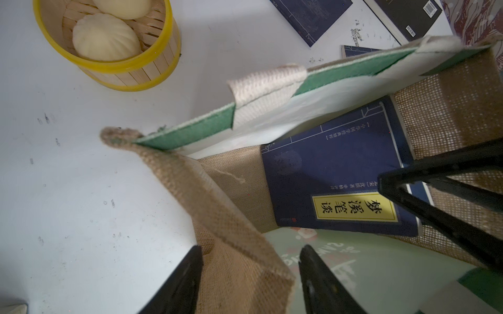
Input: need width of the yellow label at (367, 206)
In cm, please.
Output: 3.1
